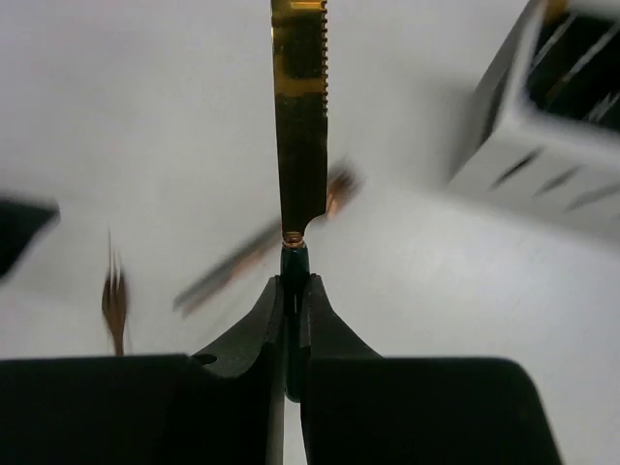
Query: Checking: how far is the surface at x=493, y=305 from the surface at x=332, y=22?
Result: Estimated: 31.0 centimeters.
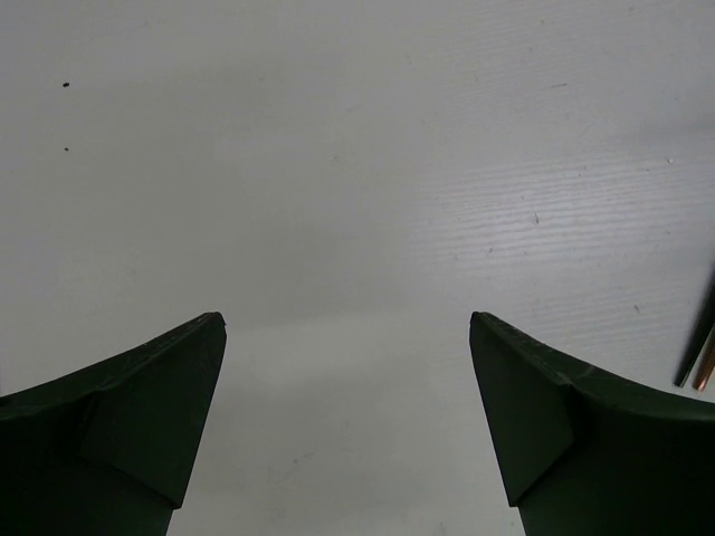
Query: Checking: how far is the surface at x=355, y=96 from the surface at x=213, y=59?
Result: Estimated: 10.5 centimeters.
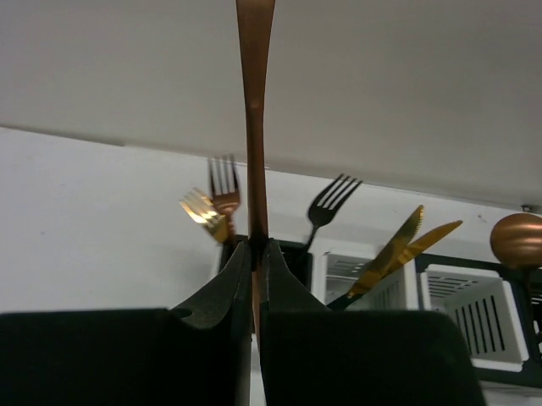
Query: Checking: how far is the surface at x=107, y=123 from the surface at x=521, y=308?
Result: Estimated: 53.5 centimeters.
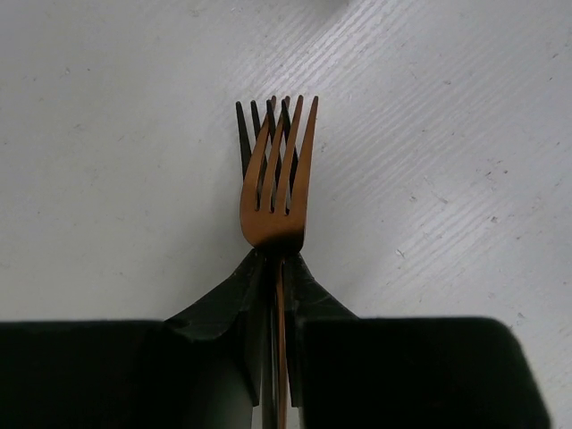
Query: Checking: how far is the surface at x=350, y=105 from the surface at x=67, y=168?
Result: Estimated: 12.2 centimeters.
